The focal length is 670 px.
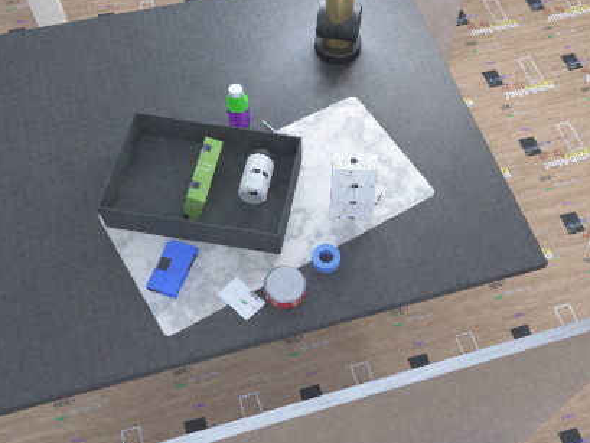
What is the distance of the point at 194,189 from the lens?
1.405 meters

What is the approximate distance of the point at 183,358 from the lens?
4.296 feet

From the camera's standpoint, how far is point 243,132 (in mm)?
1524

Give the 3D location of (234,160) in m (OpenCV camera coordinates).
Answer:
(-0.137, -0.136, 1.560)

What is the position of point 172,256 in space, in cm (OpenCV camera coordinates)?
(-25.3, 7.3, 140.8)

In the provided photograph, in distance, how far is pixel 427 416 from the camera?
1.189m

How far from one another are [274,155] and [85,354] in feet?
1.970

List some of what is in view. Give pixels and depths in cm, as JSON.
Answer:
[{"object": "card", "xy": [241, 299], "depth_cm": 137.4}, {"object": "jar", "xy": [257, 176], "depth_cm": 146.2}, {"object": "box", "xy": [352, 185], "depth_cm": 136.9}, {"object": "bottle", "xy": [238, 107], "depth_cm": 153.0}]

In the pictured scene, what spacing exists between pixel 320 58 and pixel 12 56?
760 mm

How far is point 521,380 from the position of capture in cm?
116.2

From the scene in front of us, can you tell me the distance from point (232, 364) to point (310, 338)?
0.823 ft

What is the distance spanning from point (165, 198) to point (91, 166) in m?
0.194

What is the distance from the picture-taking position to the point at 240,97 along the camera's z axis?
1.520 meters

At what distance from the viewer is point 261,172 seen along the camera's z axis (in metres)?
1.471

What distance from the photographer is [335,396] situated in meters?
0.965
